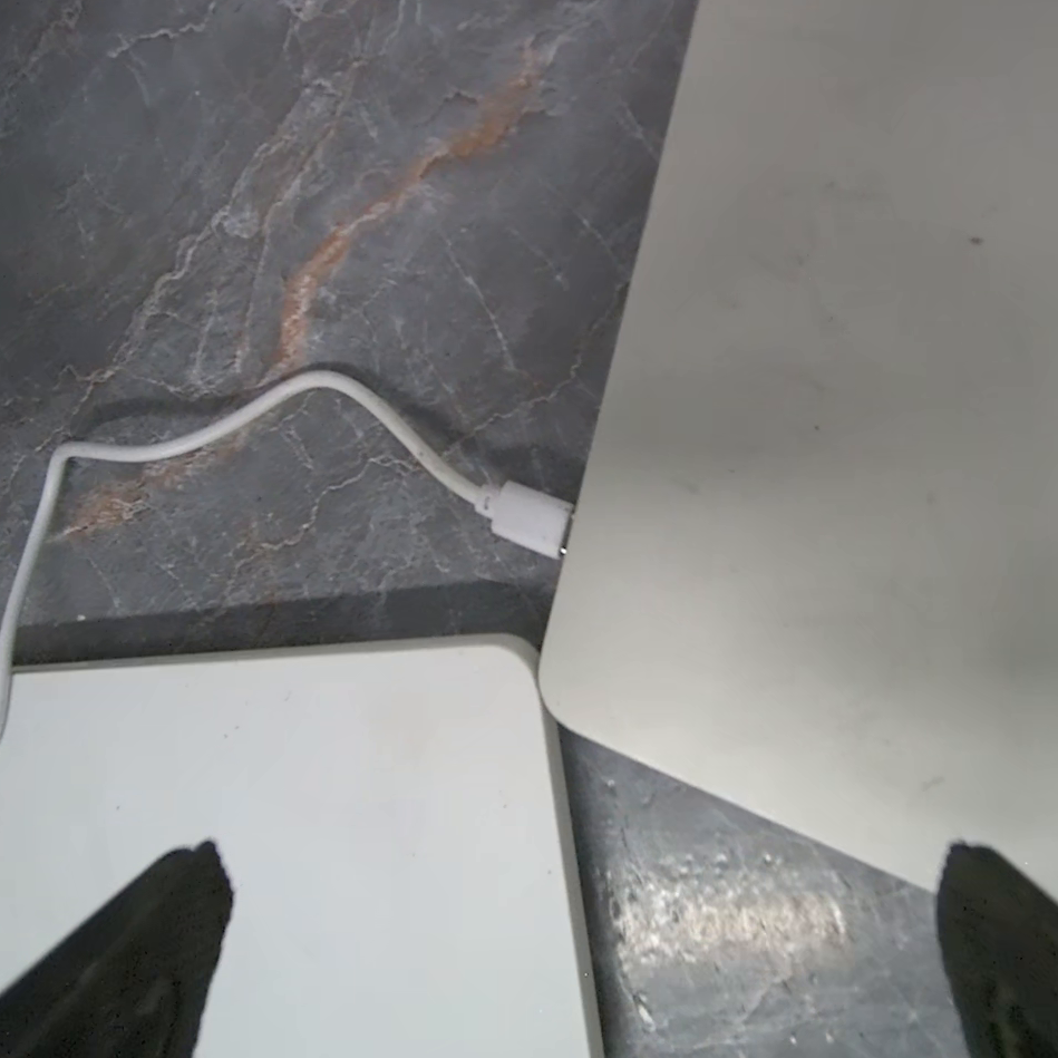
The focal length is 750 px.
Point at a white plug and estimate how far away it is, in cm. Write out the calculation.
Position in the image: (527, 513)
Edge pixels: (481, 499), (567, 533)
Size in the image = √((567 − 481)² + (533 − 499)²) = 92 px
Physical size ≈ 1.9 cm
Distance from the camera = focal length × physical size / size in the image = 750 × 1.9 / 92 = 15.5 cm
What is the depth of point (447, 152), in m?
0.16
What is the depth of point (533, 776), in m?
0.15
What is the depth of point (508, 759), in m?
0.15
